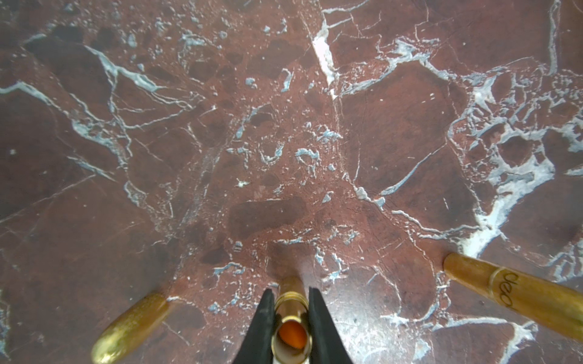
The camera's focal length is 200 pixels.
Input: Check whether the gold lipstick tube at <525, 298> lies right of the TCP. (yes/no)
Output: yes
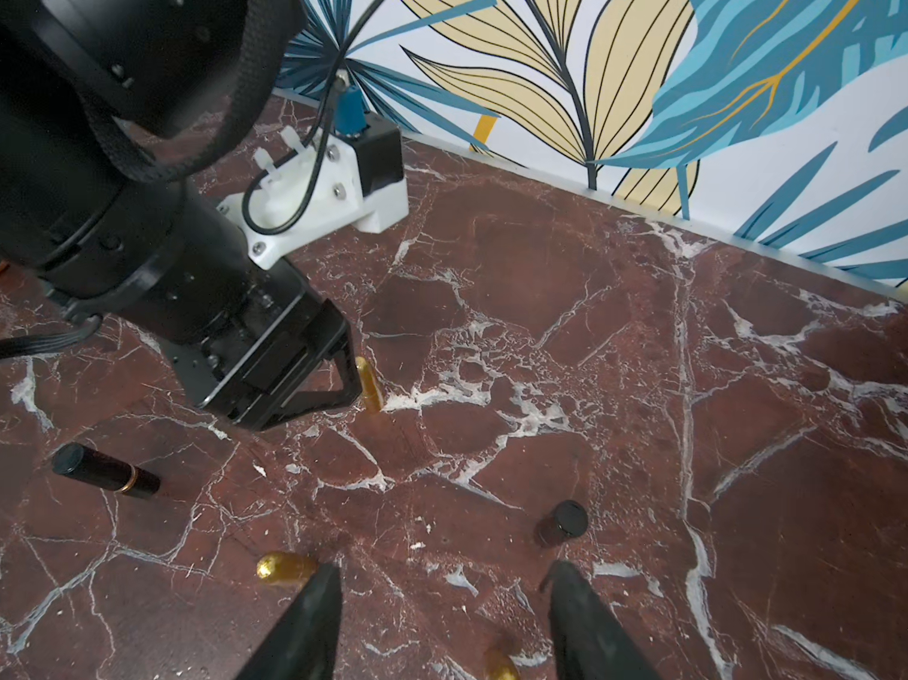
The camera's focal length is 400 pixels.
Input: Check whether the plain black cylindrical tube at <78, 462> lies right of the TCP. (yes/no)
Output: no
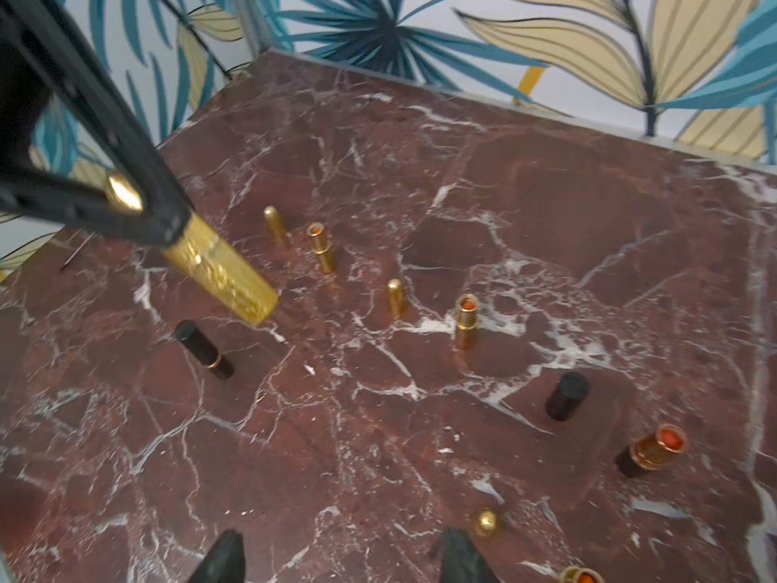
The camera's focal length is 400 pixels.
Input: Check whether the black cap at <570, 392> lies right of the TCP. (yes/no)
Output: yes
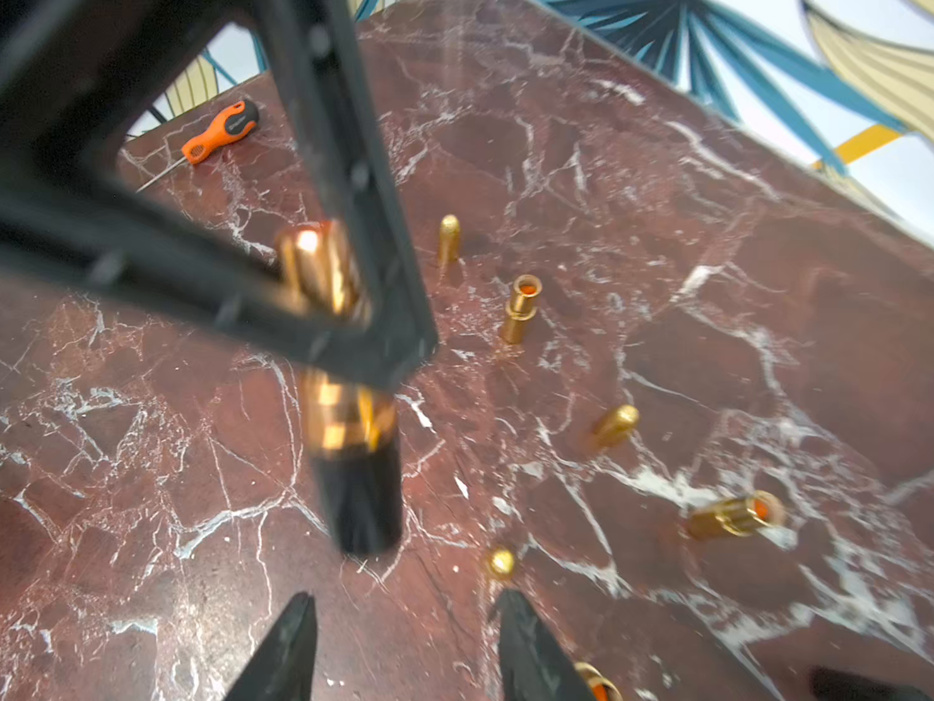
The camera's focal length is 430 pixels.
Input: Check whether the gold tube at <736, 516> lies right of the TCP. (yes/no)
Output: yes
